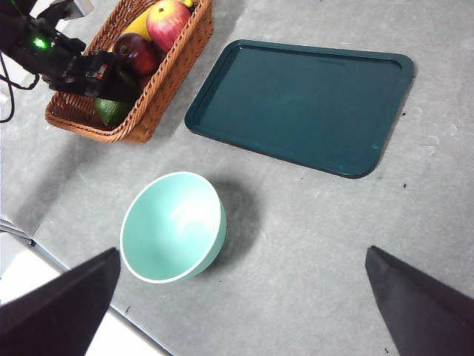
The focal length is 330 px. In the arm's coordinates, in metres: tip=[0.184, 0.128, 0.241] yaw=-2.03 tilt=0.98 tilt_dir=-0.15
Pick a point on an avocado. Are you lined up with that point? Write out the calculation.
Avocado: at (112, 112)
Going straight down, the gripper lands at: (344, 329)
Gap right in the image ≈ -0.274 m
Gap up in the image ≈ 0.290 m
Image right, in the arm's axes = (cos(yaw), sin(yaw)) = (cos(-2.03), sin(-2.03)) = (-0.443, -0.896)
Image up, in the arm's axes = (-sin(yaw), cos(yaw)) = (0.896, -0.443)
Move = gap right × image right + gap up × image up = -0.274 × (-0.443, -0.896) + 0.290 × (0.896, -0.443) = (0.381, 0.117) m
New position = tip + move = (0.184, 0.128) + (0.381, 0.117) = (0.565, 0.245) m
Length of the move = √(0.381² + 0.117²) = 0.399 m
Lined up (within 0.02 m)? 0.399 ≥ 0.02, so no
